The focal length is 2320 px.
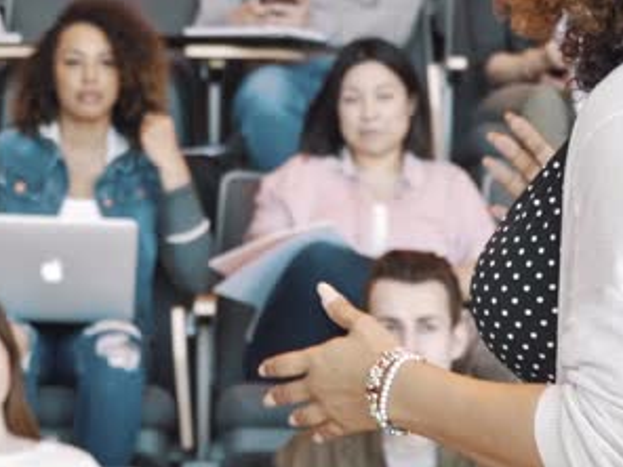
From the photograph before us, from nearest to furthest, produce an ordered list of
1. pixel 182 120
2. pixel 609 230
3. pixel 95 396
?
1. pixel 609 230
2. pixel 95 396
3. pixel 182 120

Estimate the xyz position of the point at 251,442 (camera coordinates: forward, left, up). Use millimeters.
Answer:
(4010, 104, -362)

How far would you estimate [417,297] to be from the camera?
337cm

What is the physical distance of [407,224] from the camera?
4.24 meters

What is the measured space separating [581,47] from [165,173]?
9.00ft

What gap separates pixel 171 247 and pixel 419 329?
3.27 ft

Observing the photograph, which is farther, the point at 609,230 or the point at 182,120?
the point at 182,120

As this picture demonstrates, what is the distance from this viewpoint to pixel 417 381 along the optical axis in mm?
1612

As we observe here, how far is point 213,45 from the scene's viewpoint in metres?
4.76

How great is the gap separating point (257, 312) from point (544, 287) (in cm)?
242

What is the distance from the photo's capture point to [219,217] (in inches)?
175

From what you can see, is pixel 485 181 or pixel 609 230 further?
pixel 485 181

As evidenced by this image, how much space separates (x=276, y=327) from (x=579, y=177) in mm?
2438

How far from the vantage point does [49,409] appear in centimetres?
402

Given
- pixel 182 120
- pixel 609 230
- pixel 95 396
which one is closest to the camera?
pixel 609 230

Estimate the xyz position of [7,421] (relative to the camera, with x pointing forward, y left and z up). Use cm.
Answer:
(345, 45, -28)

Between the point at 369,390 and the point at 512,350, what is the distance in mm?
109

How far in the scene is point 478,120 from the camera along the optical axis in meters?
4.80

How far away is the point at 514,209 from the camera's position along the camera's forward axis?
1658 mm

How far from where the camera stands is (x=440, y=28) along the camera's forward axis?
5547mm

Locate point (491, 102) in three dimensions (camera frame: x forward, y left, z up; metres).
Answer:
(4.71, -0.36, 0.27)

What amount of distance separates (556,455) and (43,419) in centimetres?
259

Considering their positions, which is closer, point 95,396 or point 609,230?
point 609,230
